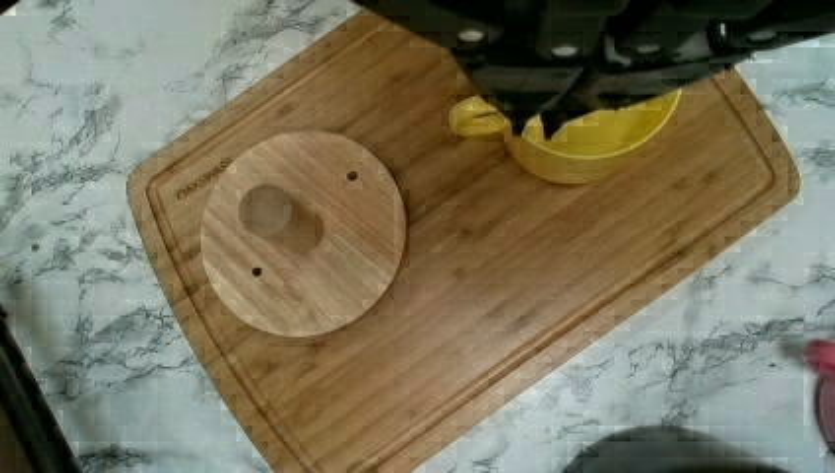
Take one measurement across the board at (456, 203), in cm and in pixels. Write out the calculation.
Physical span ~ 30.1 cm
Opposite edges: (336, 30), (566, 360)
Span in the image = sqrt((566 - 336)**2 + (360 - 30)**2) = 402 px
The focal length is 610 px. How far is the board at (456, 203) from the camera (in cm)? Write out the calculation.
Distance from the camera = focal length * physical span / span in the image = 610 * 30.1 / 402 = 45.7 cm
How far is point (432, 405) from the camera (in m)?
0.409
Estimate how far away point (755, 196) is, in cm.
42.3
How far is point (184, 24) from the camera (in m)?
0.499
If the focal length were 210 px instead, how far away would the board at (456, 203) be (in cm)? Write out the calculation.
Distance from the camera = focal length * physical span / span in the image = 210 * 30.1 / 402 = 15.7 cm
